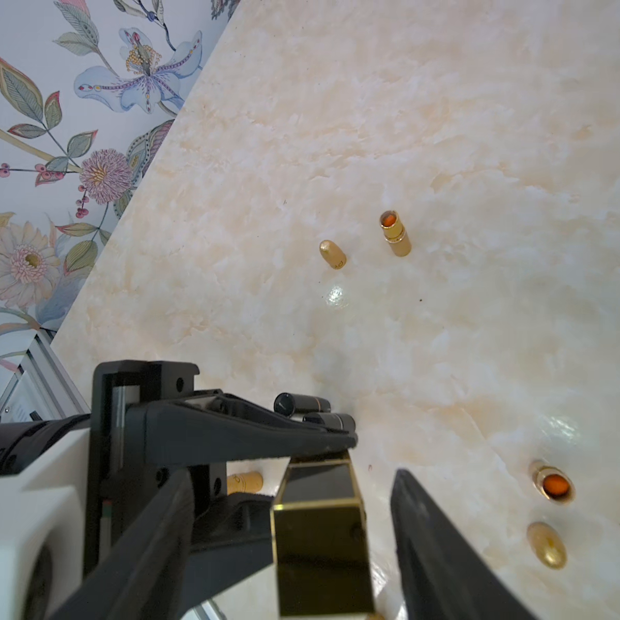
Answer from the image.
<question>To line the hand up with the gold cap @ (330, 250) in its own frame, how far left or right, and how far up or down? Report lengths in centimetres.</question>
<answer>3.7 to the right and 2.7 down</answer>
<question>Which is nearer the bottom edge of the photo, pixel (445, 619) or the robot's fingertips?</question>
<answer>pixel (445, 619)</answer>
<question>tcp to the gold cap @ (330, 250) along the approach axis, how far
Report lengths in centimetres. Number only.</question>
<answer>26.4</answer>
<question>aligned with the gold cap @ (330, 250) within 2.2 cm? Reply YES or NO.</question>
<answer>NO</answer>
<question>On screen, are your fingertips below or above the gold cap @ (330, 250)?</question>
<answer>below</answer>
